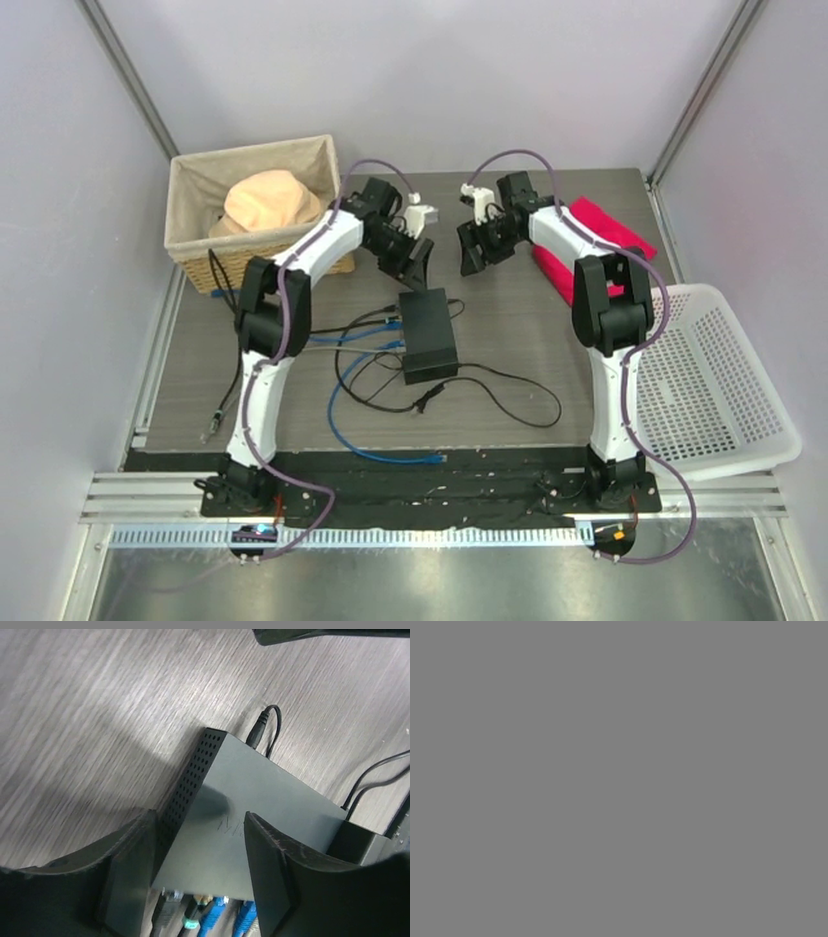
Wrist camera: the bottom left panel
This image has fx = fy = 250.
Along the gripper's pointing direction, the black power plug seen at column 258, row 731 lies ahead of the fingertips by 4.7 cm.
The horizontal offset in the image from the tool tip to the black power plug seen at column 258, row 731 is 3.8 cm right.
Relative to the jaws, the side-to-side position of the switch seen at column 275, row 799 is 5.2 cm right.
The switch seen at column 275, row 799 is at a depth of 17.5 cm.
